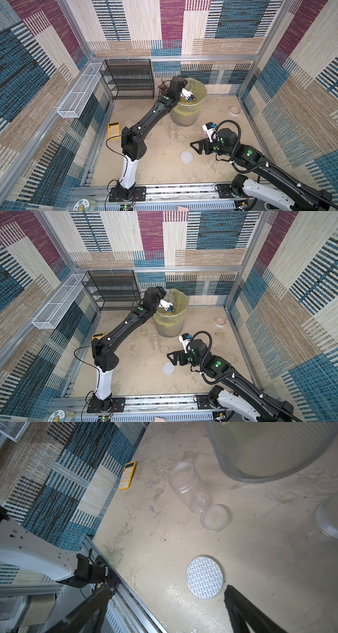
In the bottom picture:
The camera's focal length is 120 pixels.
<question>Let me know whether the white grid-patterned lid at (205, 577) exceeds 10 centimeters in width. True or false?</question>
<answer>False.</answer>
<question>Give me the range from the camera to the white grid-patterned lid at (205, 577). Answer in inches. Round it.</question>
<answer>11</answer>
